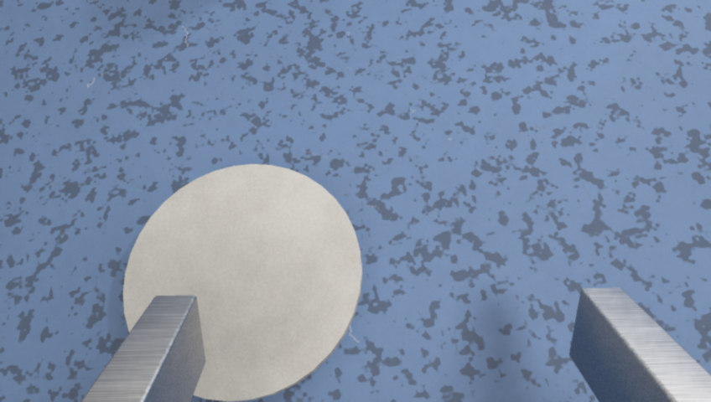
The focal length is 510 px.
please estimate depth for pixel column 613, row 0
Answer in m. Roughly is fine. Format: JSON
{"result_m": 0.22}
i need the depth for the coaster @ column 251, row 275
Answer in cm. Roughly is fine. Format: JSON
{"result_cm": 18}
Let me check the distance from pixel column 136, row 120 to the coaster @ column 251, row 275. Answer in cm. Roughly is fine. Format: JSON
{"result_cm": 9}
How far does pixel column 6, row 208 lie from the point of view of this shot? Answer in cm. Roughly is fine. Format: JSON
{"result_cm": 21}
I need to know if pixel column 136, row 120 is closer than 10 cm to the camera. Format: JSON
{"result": false}
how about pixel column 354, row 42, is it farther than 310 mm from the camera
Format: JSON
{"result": false}
